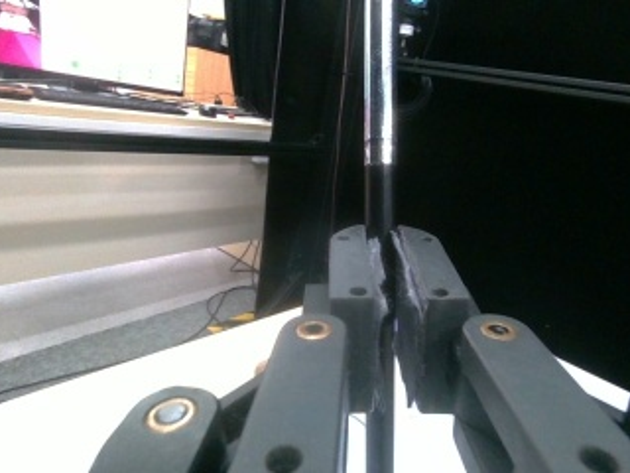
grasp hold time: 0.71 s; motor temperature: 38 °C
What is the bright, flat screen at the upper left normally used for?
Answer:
It is normally used for displaying images and information from a computer.
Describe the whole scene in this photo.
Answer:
A dark grey gripper holds a slim, upright object with a black lower part and a shiny silver upper part, above a white surface. Behind it are dark panels or curtains, and at the upper left a bright screen stands on a desk. Some cables lie on the grey floor below the desk.
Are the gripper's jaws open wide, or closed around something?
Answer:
Closed around something
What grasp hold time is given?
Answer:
0.71 s
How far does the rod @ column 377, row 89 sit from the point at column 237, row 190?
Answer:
Around 1.68 m.
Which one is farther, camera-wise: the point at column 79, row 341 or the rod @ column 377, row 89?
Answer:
The point at column 79, row 341.
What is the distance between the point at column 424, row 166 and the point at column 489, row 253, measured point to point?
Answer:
Around 0.32 m.
